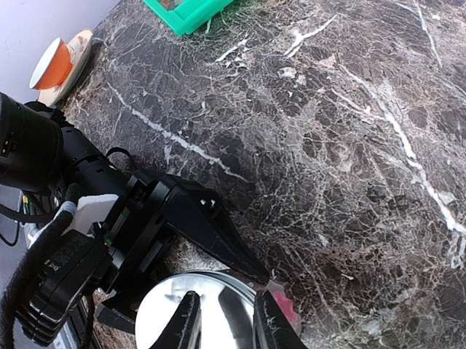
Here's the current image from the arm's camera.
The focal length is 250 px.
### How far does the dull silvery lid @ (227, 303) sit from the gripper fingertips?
11 mm

